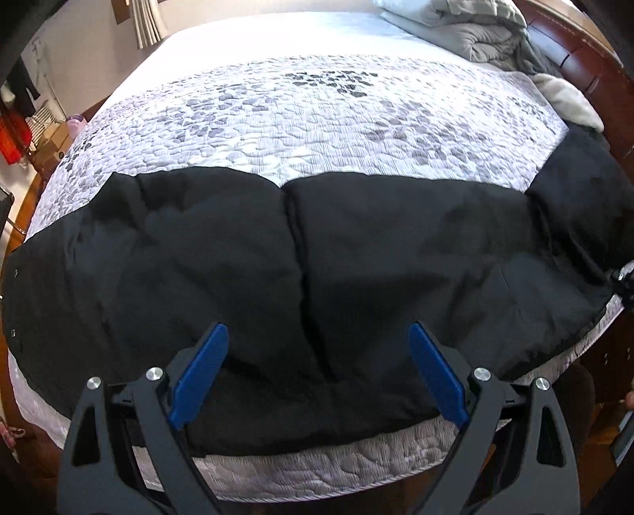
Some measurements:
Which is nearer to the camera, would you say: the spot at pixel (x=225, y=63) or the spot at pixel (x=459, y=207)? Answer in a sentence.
From the camera's viewpoint, the closer of the spot at pixel (x=225, y=63) and the spot at pixel (x=459, y=207) is the spot at pixel (x=459, y=207).

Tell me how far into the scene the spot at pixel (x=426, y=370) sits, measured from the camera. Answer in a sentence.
The distance from the camera to the spot at pixel (x=426, y=370) comes out to 8.9 centimeters.

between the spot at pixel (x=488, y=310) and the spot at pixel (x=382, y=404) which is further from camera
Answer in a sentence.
Seen from the camera, of the spot at pixel (x=488, y=310) and the spot at pixel (x=382, y=404) the further one is the spot at pixel (x=488, y=310).

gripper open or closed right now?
open

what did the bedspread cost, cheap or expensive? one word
Unknown

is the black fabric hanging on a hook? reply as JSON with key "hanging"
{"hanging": false}

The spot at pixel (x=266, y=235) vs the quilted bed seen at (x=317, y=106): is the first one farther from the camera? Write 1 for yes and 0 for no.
0

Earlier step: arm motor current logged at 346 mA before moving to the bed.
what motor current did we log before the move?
346 mA

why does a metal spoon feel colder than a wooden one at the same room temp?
Metal conducts heat away from your hand faster than wood does.

